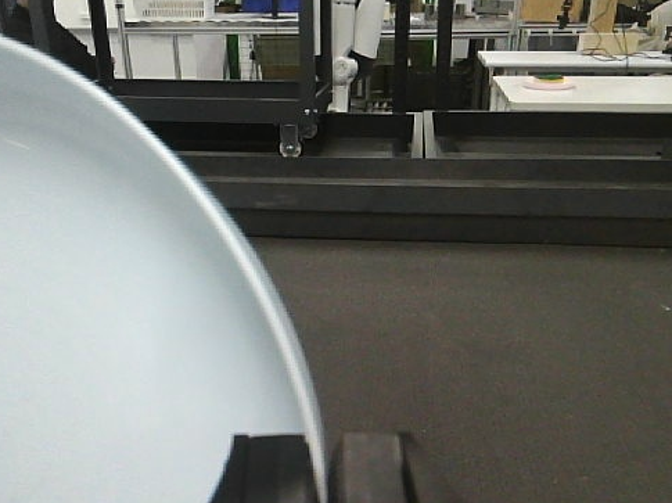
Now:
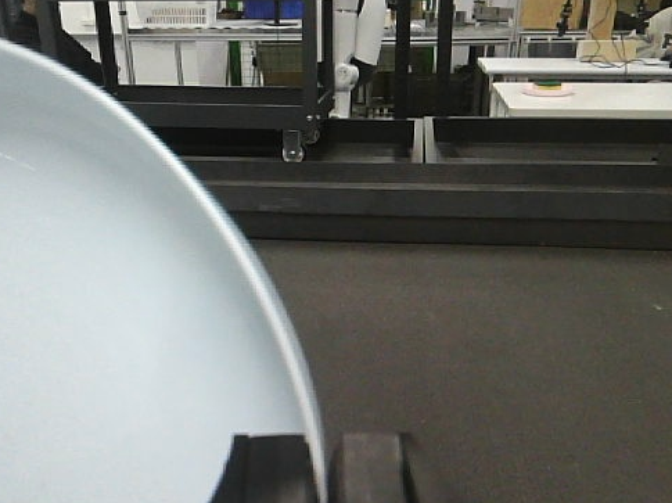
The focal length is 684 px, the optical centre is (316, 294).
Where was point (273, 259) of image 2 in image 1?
[271, 258]
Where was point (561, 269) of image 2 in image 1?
[565, 268]
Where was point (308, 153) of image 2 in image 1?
[306, 147]
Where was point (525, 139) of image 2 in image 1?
[527, 133]
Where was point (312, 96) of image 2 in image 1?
[310, 90]
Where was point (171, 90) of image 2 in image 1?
[168, 84]
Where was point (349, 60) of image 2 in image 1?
[348, 53]
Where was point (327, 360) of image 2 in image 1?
[325, 364]
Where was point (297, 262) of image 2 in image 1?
[294, 261]
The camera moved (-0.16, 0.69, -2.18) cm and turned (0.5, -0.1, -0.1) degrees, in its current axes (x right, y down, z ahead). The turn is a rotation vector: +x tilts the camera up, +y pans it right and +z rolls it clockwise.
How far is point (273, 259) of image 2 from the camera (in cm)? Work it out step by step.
Same point in image 1: (271, 258)
Lens distortion: small
Without the rotation = (271, 258) rotated by (-0.5, 0.1, 0.1) degrees = (272, 264)
Shift in y = 264 - 259 = 5 px, too small to triangulate
Depth by eye ≈ 94.5 cm
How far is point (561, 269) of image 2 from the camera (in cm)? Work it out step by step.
Same point in image 1: (565, 268)
Lens distortion: small
Without the rotation = (565, 268) rotated by (-0.5, 0.1, 0.1) degrees = (566, 274)
Shift in x = 566 - 561 = 5 px, too small to triangulate
Depth by eye ≈ 88.3 cm
